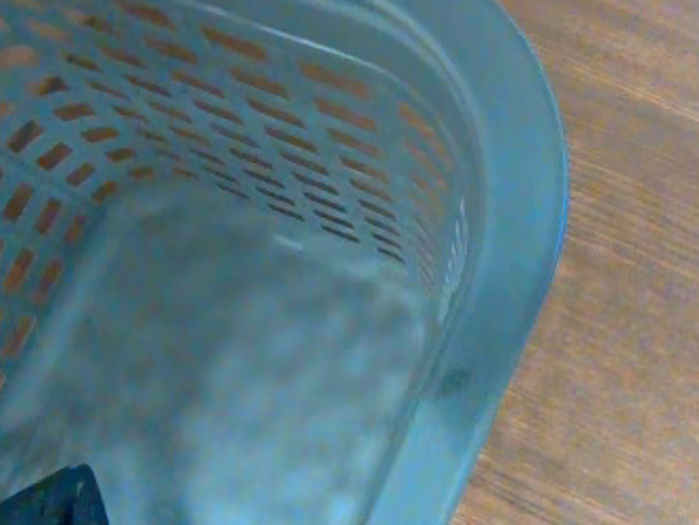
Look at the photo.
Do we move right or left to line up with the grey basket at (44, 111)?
left
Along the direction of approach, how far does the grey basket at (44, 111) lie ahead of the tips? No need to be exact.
0.27 m
